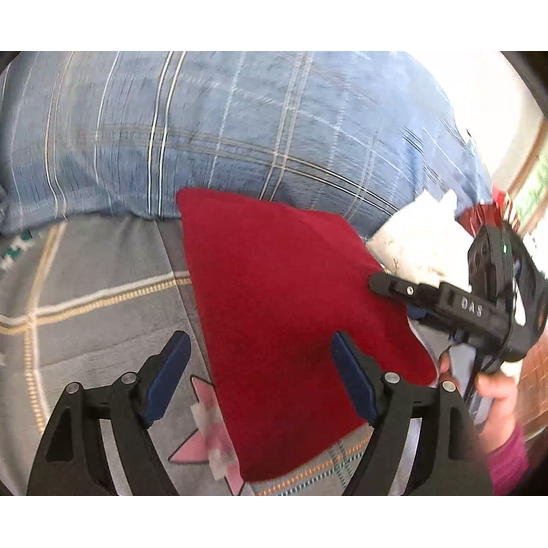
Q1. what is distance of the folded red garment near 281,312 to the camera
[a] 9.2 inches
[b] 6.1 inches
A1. b

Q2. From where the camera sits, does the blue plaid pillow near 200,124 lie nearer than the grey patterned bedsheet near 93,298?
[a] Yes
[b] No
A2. b

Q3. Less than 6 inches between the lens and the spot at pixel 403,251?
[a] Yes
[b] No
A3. b

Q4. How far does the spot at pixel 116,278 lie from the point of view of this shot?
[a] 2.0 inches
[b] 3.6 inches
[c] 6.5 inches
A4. c

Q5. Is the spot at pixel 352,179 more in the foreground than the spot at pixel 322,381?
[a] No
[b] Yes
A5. a

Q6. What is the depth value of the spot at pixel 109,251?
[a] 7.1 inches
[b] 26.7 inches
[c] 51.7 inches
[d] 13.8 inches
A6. a

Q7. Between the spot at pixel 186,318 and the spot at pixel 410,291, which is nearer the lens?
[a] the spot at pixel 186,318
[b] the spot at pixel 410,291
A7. b

